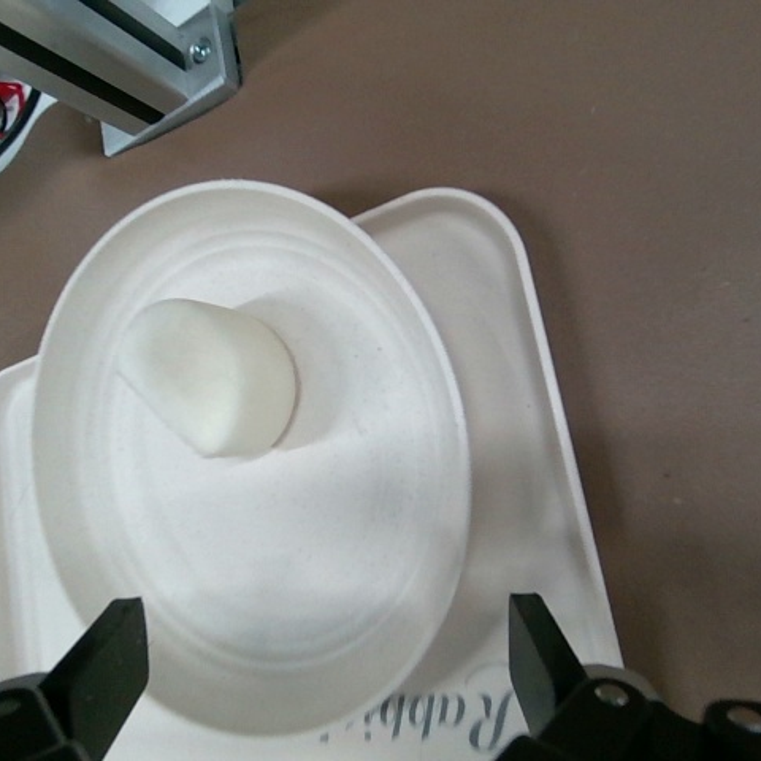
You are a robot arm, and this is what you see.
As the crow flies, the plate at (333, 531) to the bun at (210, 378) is 7.6 centimetres.
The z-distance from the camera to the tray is 19.5 centimetres.
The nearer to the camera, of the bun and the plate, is the bun.
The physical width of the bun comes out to 6.7 centimetres.
